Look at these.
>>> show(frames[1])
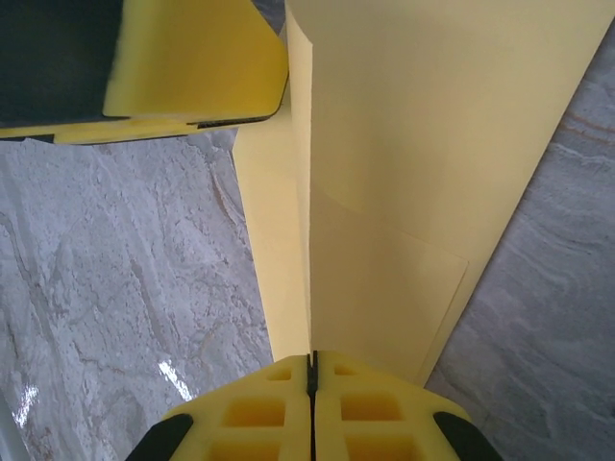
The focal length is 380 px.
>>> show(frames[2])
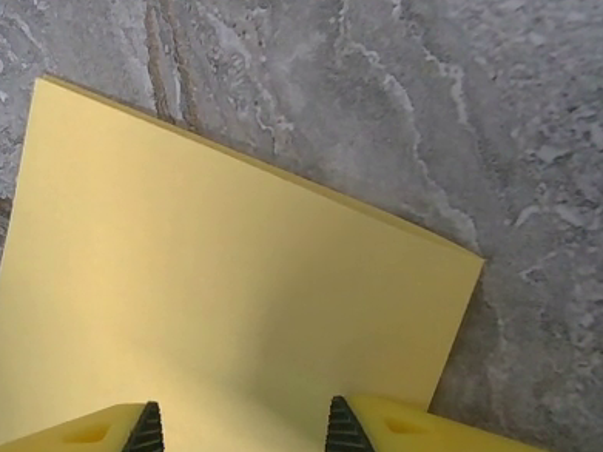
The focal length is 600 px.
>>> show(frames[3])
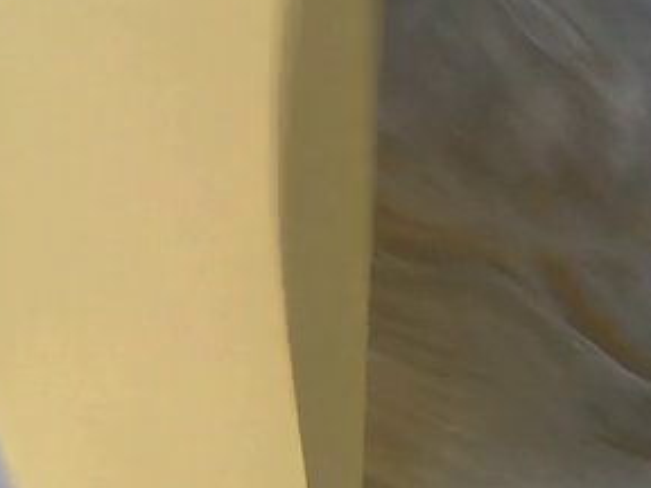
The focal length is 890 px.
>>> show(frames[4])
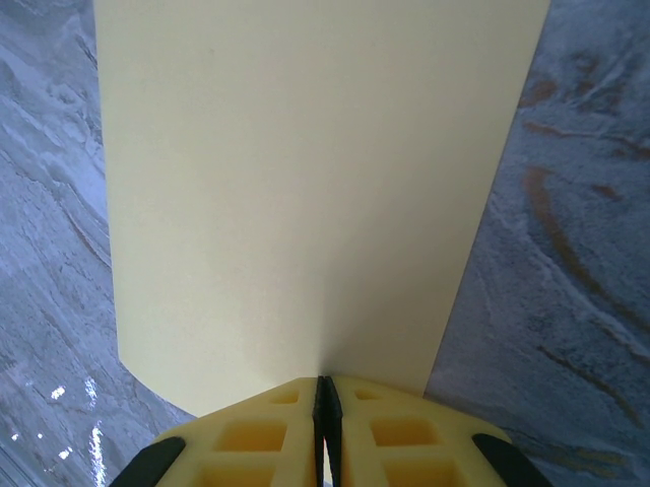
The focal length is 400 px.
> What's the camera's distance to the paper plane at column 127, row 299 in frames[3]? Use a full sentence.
The depth of the paper plane at column 127, row 299 in frames[3] is 19.1 centimeters.
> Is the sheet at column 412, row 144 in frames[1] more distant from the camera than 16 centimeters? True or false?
False
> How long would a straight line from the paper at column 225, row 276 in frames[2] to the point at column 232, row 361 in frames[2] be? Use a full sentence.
A straight line from the paper at column 225, row 276 in frames[2] to the point at column 232, row 361 in frames[2] would be 1.5 centimeters long.
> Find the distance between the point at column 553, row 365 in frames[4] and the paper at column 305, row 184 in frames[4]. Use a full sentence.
The estimated distance from the paper at column 305, row 184 in frames[4] to the point at column 553, row 365 in frames[4] is 5.5 centimeters.
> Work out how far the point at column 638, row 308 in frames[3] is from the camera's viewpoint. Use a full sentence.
Relative to the camera, the point at column 638, row 308 in frames[3] sits at a depth of 13.6 centimeters.
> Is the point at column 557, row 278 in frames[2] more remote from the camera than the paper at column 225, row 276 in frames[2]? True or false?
False
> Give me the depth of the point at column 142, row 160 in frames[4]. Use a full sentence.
The distance between the camera and the point at column 142, row 160 in frames[4] comes out to 10.2 centimeters.
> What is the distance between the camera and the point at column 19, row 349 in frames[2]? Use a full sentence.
The camera depth at the point at column 19, row 349 in frames[2] is 13.2 centimeters.
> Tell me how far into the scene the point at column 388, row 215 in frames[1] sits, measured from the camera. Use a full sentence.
Along the camera's viewing axis, the point at column 388, row 215 in frames[1] is 10.4 centimeters out.
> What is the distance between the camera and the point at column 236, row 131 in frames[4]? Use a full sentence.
The point at column 236, row 131 in frames[4] appears at a camera distance of 8.4 centimeters.
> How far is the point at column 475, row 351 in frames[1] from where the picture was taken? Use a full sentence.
Relative to the camera, the point at column 475, row 351 in frames[1] sits at a depth of 8.9 centimeters.
